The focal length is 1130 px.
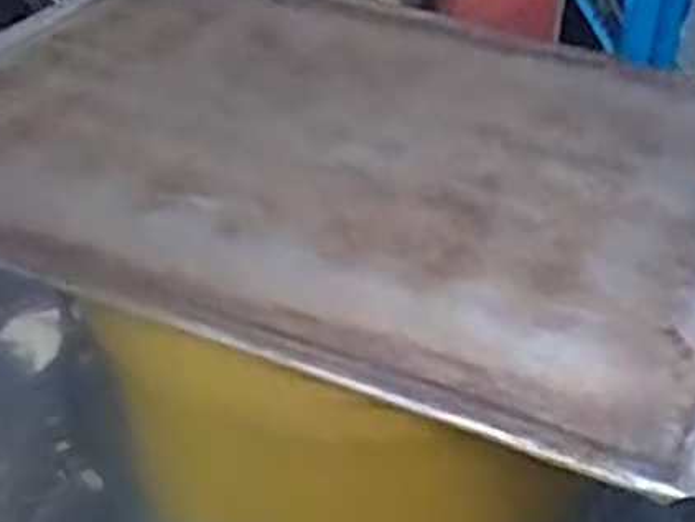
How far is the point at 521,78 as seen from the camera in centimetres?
62.6

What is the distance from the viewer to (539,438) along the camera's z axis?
392 millimetres

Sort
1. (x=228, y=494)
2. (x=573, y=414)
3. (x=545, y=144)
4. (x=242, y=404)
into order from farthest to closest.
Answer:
(x=545, y=144)
(x=228, y=494)
(x=242, y=404)
(x=573, y=414)

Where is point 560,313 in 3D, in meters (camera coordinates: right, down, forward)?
(0.086, 0.021, 0.450)

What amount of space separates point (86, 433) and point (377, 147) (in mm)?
398

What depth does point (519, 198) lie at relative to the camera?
51.8 centimetres

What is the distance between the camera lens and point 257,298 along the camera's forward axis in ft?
1.50

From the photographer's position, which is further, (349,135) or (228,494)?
(349,135)

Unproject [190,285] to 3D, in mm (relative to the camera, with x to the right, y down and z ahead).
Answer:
(-64, 10, 462)

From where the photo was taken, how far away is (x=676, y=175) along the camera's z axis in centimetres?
54.4

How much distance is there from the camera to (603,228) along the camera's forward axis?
1.645 ft

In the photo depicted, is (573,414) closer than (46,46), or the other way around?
(573,414)

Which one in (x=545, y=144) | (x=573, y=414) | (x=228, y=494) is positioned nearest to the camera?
(x=573, y=414)

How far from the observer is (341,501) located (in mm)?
479

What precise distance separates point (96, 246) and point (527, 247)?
0.604 feet

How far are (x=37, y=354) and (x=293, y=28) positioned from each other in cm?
38.0

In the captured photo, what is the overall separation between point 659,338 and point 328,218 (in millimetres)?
155

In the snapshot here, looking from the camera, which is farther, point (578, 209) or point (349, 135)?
point (349, 135)

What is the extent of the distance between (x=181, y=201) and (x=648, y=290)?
0.21 m

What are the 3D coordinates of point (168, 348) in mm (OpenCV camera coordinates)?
(-72, 36, 461)

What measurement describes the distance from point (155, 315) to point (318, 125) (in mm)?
162

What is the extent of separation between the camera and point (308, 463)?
467 mm

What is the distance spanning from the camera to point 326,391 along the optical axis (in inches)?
16.99
